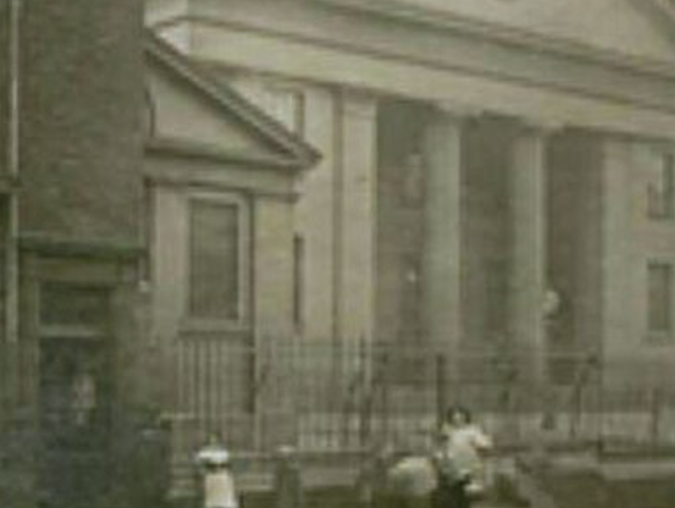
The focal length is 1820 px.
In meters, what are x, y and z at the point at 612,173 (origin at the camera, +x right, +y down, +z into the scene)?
(6.48, -1.90, 42.67)

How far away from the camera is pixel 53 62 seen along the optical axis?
66.2 feet

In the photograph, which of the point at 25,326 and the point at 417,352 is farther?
the point at 417,352

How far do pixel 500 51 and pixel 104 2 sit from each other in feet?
63.8

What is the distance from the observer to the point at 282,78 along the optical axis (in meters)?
34.5

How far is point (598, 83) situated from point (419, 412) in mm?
16583

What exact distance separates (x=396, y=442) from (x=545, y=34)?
17.4 meters

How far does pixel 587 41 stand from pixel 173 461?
2121cm

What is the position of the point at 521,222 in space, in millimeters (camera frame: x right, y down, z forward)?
(4140, -712, 40920)

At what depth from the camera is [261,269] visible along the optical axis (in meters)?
27.1

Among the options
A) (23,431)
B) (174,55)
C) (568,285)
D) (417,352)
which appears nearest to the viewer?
(23,431)

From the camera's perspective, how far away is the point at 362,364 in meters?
24.0

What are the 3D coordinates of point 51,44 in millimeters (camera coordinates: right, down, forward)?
(-3155, -2312, 20163)

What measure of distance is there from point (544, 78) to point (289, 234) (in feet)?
46.8

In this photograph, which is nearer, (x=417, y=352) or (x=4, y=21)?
(x=4, y=21)

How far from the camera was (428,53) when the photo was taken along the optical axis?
37.6m

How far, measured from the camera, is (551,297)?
4284 cm

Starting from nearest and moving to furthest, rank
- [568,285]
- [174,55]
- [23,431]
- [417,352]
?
[23,431] → [174,55] → [417,352] → [568,285]

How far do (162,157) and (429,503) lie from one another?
8.27 meters

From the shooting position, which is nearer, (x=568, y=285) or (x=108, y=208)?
(x=108, y=208)

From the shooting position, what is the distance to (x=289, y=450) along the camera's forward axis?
1950 cm

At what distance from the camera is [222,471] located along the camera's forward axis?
2115cm

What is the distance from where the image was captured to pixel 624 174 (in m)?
43.0
